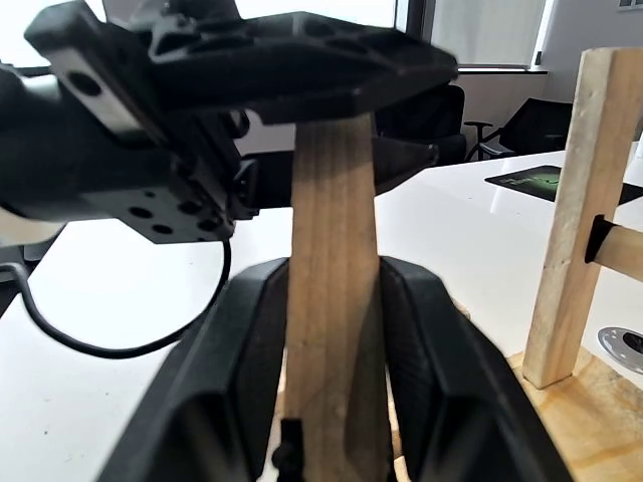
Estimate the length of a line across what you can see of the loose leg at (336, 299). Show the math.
Real size ≈ 2.8 cm
Edges: (287, 302), (380, 297)
Apparent size = sqrt((380 - 287)^2 + (302 - 297)^2) = 93 px
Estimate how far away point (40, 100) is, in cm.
10.2
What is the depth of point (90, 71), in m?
0.074
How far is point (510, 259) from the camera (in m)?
0.412
